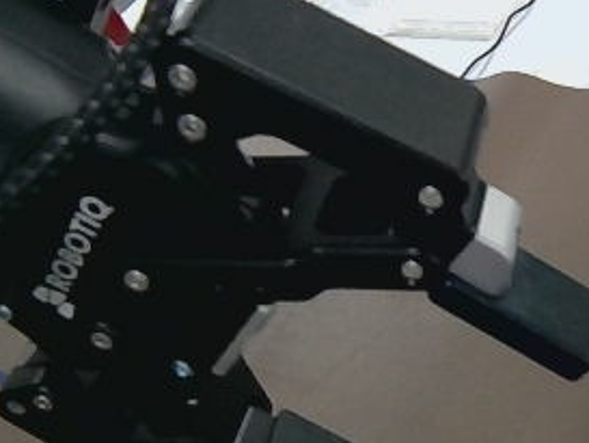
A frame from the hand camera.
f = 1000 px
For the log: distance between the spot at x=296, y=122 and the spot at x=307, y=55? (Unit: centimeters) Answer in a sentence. They're about 1.5 centimeters apart.
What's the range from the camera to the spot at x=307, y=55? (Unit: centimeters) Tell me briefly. 19.9 centimeters, roughly.
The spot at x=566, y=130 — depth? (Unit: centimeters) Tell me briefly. Close to 73.5 centimeters.
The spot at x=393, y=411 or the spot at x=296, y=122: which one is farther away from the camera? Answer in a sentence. The spot at x=393, y=411 sits farther back.
